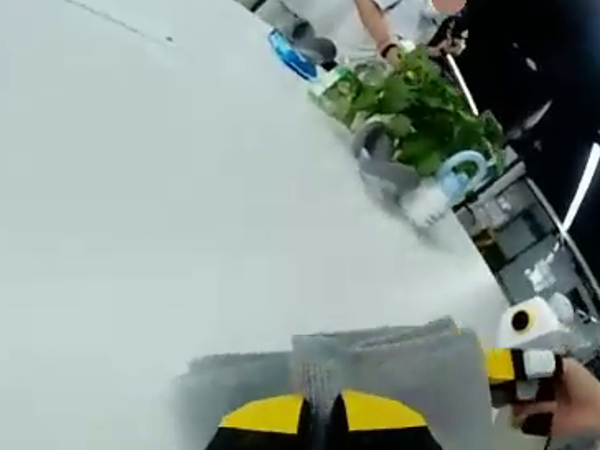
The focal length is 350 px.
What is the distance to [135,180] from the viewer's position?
208 mm

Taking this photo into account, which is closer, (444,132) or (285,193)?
(285,193)

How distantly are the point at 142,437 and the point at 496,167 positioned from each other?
2.616 ft

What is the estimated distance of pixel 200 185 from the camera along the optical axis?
0.258 m

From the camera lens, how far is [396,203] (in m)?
0.728

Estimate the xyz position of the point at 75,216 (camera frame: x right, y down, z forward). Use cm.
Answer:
(-11.9, -0.5, 15.7)

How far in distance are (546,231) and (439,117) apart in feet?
21.661

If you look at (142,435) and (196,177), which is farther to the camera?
(196,177)

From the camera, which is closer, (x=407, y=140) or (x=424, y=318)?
(x=424, y=318)

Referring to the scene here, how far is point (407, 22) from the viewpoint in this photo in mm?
1311

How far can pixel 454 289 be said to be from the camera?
26.53 inches

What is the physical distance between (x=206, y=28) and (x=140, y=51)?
251mm

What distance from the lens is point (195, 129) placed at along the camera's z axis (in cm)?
29.9

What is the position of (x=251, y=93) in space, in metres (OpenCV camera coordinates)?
(-0.072, -0.186, 0.470)

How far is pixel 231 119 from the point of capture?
371 millimetres

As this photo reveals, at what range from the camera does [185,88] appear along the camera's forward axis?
33.2 cm

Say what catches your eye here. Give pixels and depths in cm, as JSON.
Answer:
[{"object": "white shirt", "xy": [403, 4], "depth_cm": 128.7}, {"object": "grey towel", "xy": [383, 365], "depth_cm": 13.1}, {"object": "white table", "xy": [37, 196], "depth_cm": 14.3}, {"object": "blue-and-white bottle", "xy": [444, 183], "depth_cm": 67.3}, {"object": "potted green plant", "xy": [419, 114], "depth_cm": 65.2}]

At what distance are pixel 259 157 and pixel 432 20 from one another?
4.624 feet
